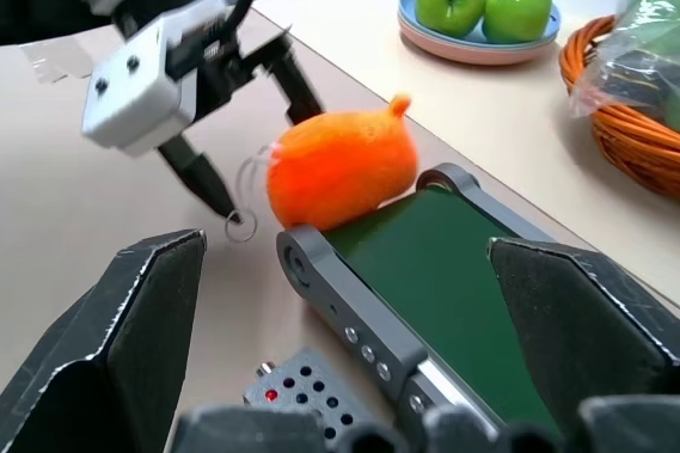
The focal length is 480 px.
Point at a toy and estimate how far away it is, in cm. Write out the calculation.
Location: (342, 169)
Endpoints: (330, 112), (357, 218)
Size in the image = √((357 − 330)² + (218 − 112)²) = 109 px
Actual size ≈ 5.8 cm
Depth = focal length × actual size / size in the image = 480 × 5.8 / 109 = 25.5 cm
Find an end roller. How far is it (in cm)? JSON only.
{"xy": [298, 248], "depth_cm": 23.5}
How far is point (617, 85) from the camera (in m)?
0.334
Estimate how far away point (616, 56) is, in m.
0.346
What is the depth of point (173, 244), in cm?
8.5
